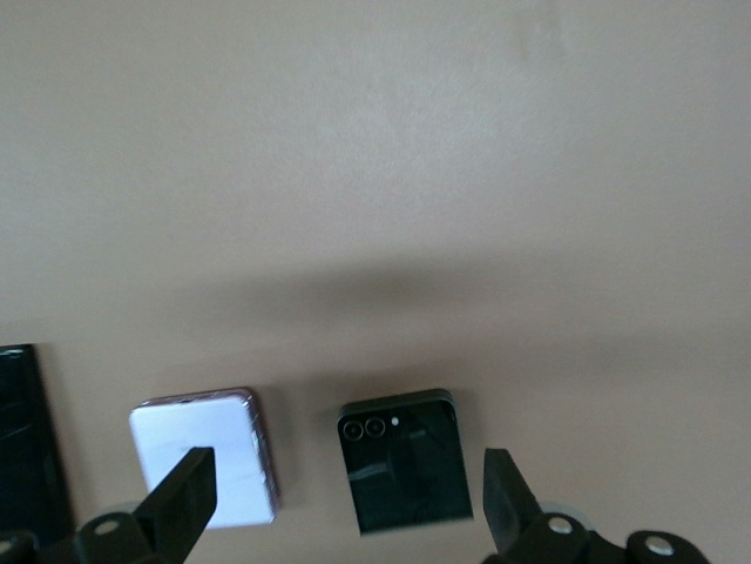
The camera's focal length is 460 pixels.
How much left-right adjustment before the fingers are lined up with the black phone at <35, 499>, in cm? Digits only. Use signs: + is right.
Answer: -20.6
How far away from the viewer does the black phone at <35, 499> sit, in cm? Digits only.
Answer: 28.5
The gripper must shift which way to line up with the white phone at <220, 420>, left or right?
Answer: left
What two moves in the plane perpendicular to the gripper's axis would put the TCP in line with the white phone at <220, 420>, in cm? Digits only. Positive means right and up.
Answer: (-8.4, -2.5)
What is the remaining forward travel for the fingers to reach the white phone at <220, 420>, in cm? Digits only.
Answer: 10.1
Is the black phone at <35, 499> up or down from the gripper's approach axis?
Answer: down
